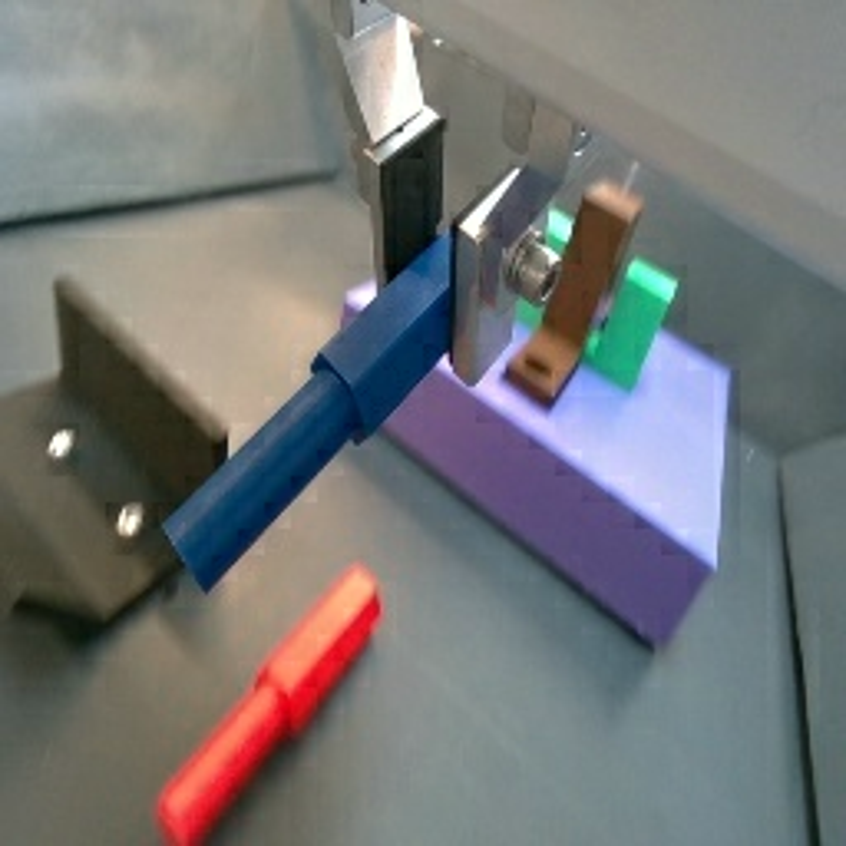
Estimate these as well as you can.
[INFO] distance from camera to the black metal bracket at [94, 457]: 24.5 cm
